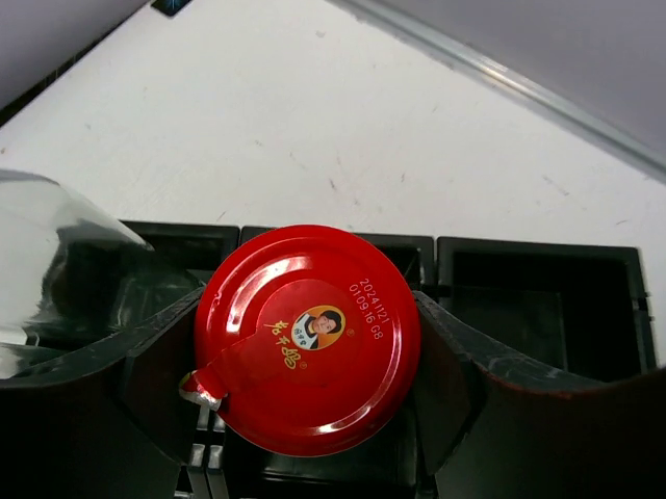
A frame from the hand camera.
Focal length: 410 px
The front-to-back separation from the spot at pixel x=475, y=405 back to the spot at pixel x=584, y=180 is 26.1 cm.
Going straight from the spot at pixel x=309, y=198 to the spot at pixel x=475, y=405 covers 28.2 cm.
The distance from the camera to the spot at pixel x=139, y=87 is 39.3 cm.
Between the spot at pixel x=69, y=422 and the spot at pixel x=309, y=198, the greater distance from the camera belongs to the spot at pixel x=309, y=198.
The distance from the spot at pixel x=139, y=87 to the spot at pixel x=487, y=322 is 37.9 cm.
